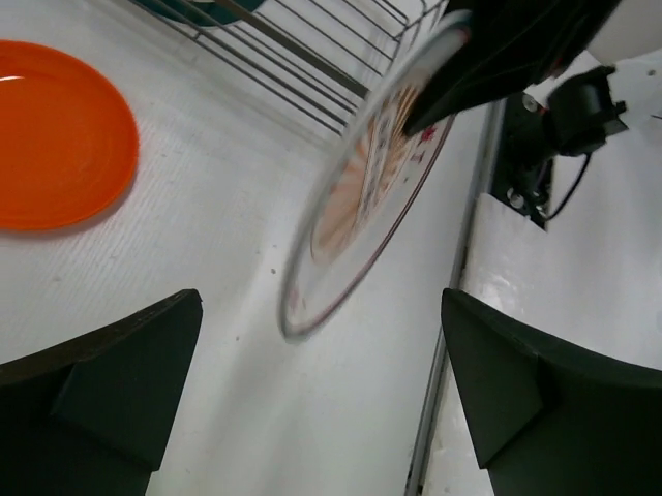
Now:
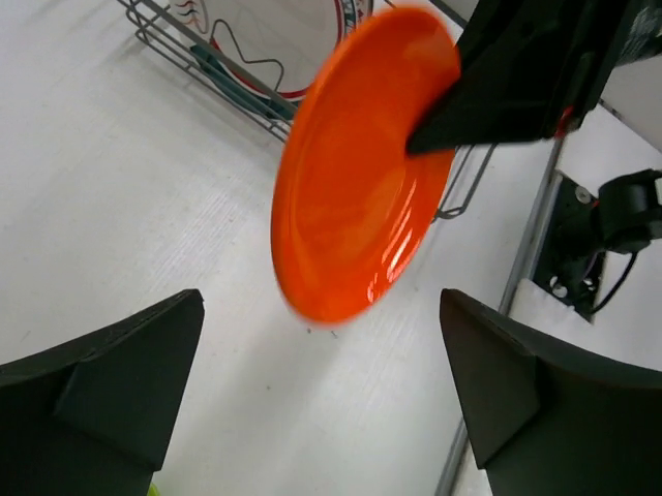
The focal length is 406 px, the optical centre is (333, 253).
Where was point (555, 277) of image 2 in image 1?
[512, 188]
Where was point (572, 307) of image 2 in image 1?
[528, 216]
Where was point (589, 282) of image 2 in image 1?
[543, 191]
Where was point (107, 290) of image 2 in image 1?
[19, 254]
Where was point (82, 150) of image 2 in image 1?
out of view
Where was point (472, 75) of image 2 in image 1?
moved
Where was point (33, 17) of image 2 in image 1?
out of view
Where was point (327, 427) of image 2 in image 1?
[307, 369]
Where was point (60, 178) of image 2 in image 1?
out of view
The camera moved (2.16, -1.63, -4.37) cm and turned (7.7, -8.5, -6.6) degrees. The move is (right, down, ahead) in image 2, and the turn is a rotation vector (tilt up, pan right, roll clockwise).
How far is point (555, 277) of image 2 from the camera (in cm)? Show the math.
Same point in image 1: (512, 188)
Lens distortion: small
With the camera's turn undone = (512, 188) rotated by (-7.7, 8.5, 6.6) degrees = (591, 266)
Disparity in x = 591 - 555 = 36 px
Pixels from centre = 591 - 333 = 258 px
Depth = (focal length * move right - pixels from centre * move ahead) / disparity = (406 * 2.16 - 258 * (-4.37)) / 36 = (876.96 - (-1127.46)) / 36 = 2004.42 / 36 = 55.7 cm
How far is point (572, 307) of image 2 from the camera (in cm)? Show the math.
Same point in image 1: (528, 216)
Lens distortion: small
With the camera's turn undone = (528, 216) rotated by (-7.7, 8.5, 6.6) degrees = (609, 298)
Disparity in x = 609 - 572 = 37 px
Pixels from centre = 609 - 333 = 276 px
Depth = (focal length * move right - pixels from centre * move ahead) / disparity = (406 * 2.16 - 276 * (-4.37)) / 37 = (876.96 - (-1206.12)) / 37 = 2083.08 / 37 = 56.3 cm
